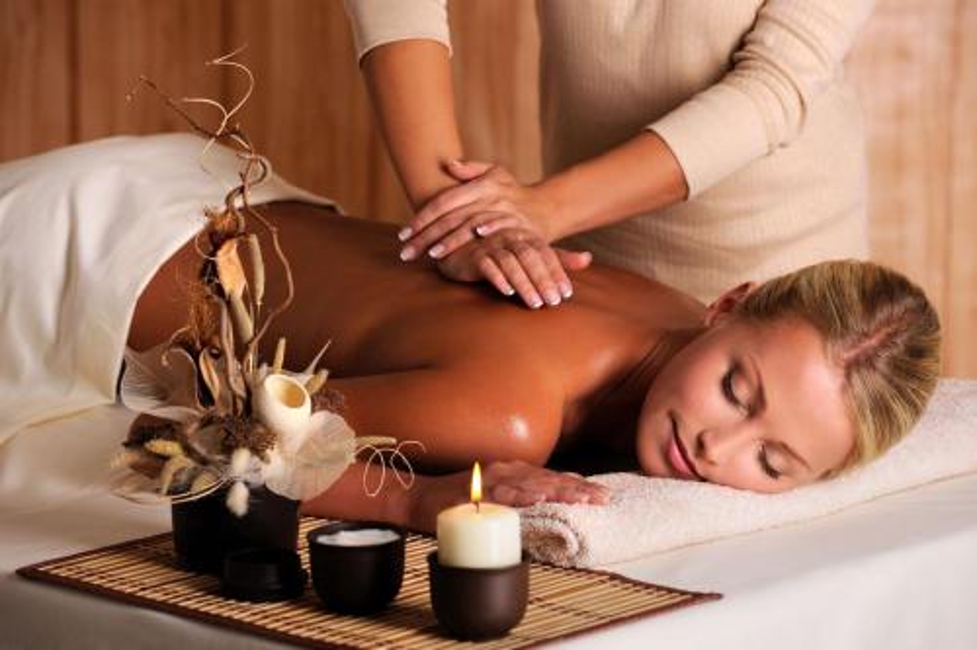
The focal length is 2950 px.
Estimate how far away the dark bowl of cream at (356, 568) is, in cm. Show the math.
Endpoints: (309, 568), (405, 568)
Real span ≈ 6.4 cm
Span in pixels = 405 − 309 = 96 px
Distance from the camera = focal length × real span / span in pixels = 2950 × 6.4 / 96 = 196.7 cm
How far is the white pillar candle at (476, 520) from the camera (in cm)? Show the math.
Endpoints: (478, 463), (478, 569)
Real span ≈ 6.9 cm
Span in pixels = 569 − 463 = 106 px
Distance from the camera = focal length × real span / span in pixels = 2950 × 6.9 / 106 = 192.0 cm
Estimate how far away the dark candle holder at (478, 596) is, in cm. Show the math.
Endpoints: (430, 596), (529, 596)
Real span ≈ 6.5 cm
Span in pixels = 529 − 430 = 99 px
Distance from the camera = focal length × real span / span in pixels = 2950 × 6.5 / 99 = 193.7 cm
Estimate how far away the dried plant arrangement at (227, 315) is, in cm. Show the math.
Endpoints: (142, 75), (326, 493)
Real span ≈ 31.7 cm
Span in pixels = √((326 − 142)² + (493 − 75)²) = 457 px
Distance from the camera = focal length × real span / span in pixels = 2950 × 31.7 / 457 = 204.6 cm
